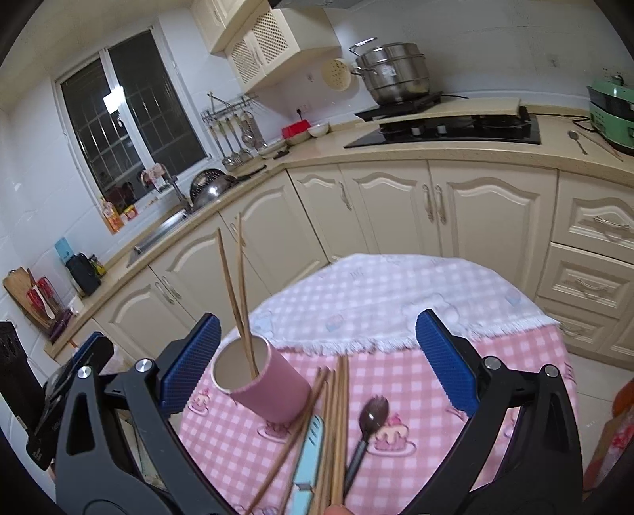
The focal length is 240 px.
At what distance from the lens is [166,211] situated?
1406 mm

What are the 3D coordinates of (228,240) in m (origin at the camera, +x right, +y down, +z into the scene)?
(-0.447, -0.019, 1.157)

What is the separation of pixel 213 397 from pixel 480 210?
2.622ft

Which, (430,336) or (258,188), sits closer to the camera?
(430,336)

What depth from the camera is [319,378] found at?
0.971 feet

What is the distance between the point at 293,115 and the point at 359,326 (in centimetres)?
186.5

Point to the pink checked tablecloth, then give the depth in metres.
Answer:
(412, 380), 0.245 metres

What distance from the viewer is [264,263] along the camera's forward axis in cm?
131.1

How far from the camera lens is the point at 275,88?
1.66 m

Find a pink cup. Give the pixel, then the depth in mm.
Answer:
[267,386], 213 mm

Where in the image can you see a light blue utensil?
(308, 463)

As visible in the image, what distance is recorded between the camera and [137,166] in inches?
50.55

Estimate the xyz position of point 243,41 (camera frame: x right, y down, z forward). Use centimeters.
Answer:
(-49.8, -133.5, 113.5)

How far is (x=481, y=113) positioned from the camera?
0.54 m

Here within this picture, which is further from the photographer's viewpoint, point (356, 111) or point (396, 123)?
point (356, 111)

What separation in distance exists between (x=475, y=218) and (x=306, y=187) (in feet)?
2.78

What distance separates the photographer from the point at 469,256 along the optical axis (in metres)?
0.74

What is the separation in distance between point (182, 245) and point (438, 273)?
3.451 feet

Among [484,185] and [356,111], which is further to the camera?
[356,111]

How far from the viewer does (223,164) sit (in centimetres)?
159.7

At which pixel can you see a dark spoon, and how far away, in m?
(366, 427), 0.215 m
